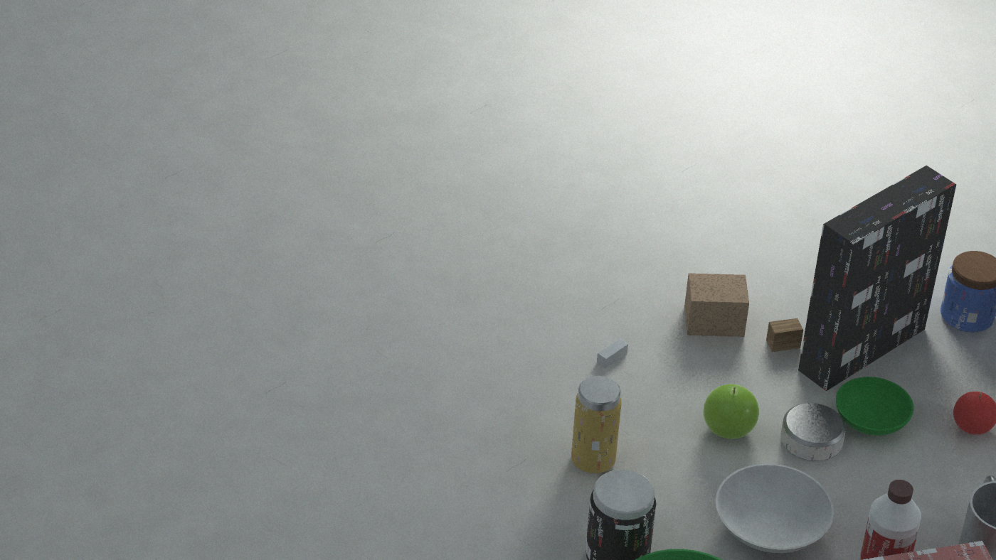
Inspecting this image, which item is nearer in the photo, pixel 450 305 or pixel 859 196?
pixel 450 305

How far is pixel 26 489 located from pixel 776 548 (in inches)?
38.50

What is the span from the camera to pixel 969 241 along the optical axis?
3.36 metres

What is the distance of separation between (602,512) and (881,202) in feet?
1.97

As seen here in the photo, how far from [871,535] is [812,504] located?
0.13 m

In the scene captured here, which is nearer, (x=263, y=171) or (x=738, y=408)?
(x=738, y=408)

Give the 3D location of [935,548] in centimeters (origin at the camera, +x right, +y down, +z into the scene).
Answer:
(54.3, 33.4, 274.7)

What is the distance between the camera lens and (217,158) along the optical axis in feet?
11.32

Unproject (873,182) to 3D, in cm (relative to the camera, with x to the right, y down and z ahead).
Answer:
(58.8, -15.2, 346.5)

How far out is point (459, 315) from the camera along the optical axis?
319.2cm

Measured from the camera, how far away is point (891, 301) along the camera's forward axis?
3088 mm

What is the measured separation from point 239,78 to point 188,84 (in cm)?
8.3

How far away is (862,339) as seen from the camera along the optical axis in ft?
10.13

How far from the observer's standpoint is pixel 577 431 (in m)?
2.92

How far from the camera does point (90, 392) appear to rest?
9.985 feet

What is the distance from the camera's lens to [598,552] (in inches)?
110.26

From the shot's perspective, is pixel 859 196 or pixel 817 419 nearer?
pixel 817 419
